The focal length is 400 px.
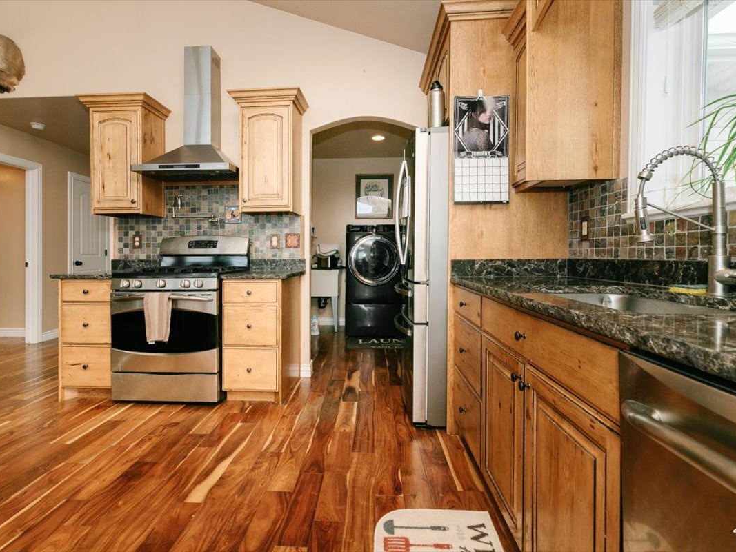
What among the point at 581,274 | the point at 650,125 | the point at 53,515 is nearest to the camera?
the point at 53,515

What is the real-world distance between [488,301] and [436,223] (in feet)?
2.52

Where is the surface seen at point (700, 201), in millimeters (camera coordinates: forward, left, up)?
(1508, -1192, 267)

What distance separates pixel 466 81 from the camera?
7.40 ft

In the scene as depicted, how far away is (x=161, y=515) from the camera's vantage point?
1479 millimetres

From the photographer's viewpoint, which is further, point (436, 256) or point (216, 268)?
point (216, 268)

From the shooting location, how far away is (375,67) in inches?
129

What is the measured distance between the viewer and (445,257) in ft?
7.51

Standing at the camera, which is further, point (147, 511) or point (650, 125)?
point (650, 125)

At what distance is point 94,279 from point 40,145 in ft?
10.2

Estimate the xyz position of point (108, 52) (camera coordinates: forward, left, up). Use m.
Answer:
(3.24, 2.15, 1.85)

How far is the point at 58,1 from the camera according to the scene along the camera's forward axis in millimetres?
3228

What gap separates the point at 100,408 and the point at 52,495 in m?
1.12

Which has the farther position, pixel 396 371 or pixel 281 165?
pixel 396 371

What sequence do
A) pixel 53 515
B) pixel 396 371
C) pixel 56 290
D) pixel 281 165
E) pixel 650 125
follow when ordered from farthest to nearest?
pixel 56 290
pixel 396 371
pixel 281 165
pixel 650 125
pixel 53 515

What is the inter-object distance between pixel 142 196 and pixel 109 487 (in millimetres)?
2109

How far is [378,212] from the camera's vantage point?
19.7 ft

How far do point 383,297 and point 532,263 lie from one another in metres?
2.85

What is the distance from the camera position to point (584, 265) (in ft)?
7.03

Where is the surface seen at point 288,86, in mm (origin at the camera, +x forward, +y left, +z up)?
(3105, 621, 1470)

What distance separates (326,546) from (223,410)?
1485 mm

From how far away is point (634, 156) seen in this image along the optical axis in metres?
1.81

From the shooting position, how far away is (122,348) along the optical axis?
8.74 feet
